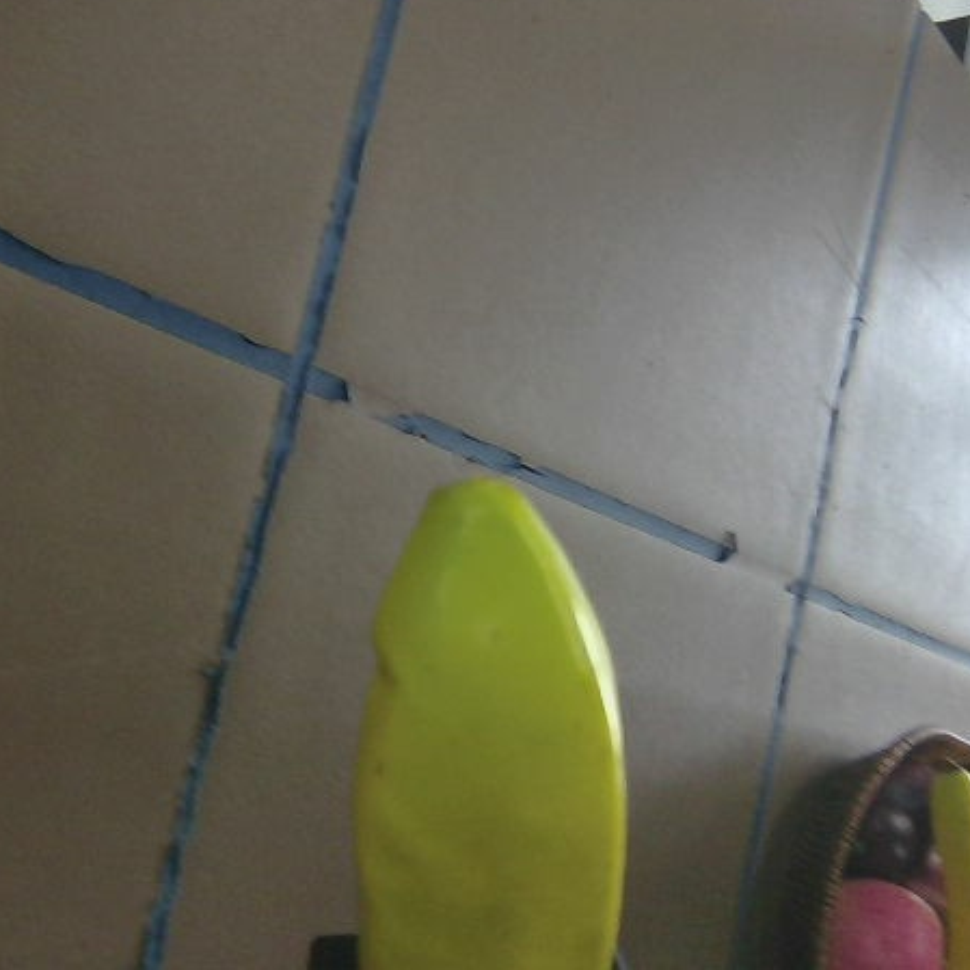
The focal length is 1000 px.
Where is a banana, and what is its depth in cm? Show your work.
Position in the image: (491, 742)
Edge pixels: (364, 724), (618, 724)
Apparent size = 618 - 364 = 254 px
Actual size: about 3.8 cm
Distance from the camera = focal length * actual size / apparent size = 1000 * 3.8 / 254 = 15.0 cm
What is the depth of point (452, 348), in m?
0.42
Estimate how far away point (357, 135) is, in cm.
38.1
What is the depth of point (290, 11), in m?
0.36
